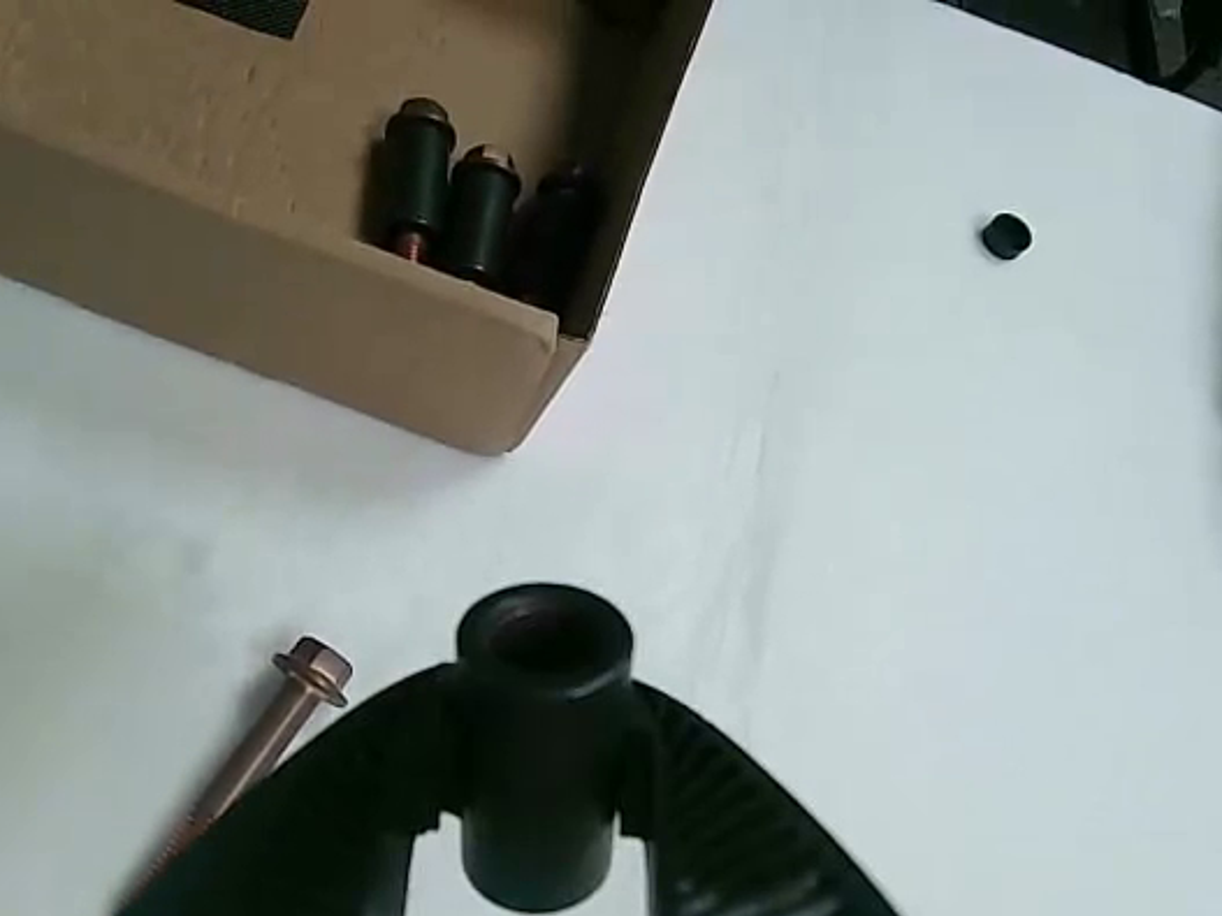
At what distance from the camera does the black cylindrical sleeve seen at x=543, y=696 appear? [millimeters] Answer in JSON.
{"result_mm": 113}
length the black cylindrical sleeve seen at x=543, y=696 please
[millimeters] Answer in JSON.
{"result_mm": 42}
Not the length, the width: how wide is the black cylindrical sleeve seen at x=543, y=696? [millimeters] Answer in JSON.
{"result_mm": 19}
